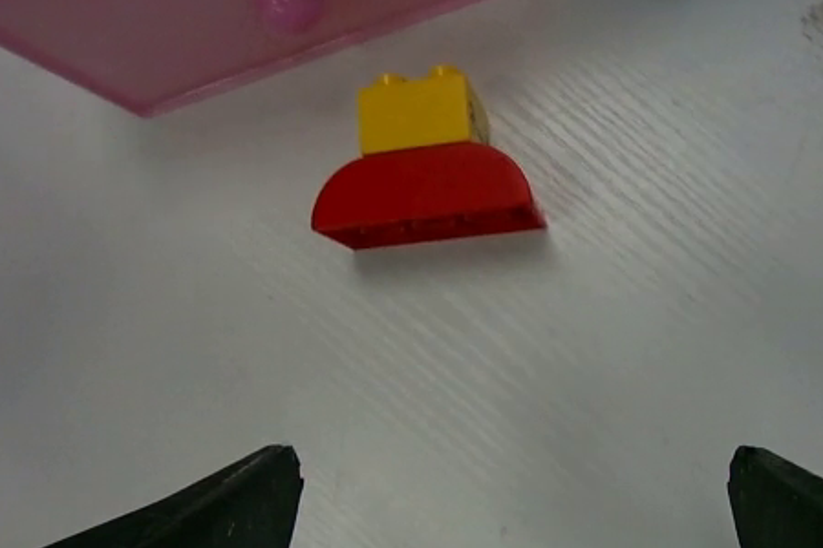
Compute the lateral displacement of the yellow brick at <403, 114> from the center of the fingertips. left 3.0 centimetres
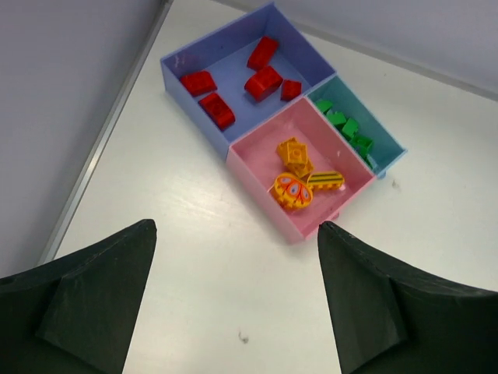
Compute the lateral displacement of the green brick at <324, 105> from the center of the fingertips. right 13.3 centimetres
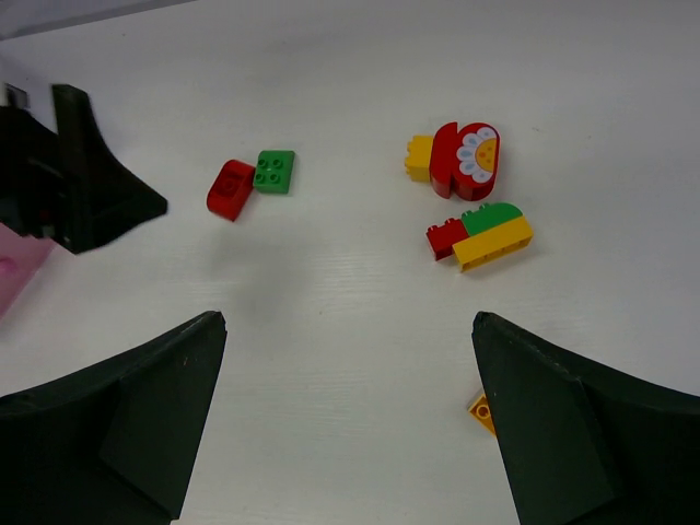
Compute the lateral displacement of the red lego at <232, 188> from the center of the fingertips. left 11.7 centimetres
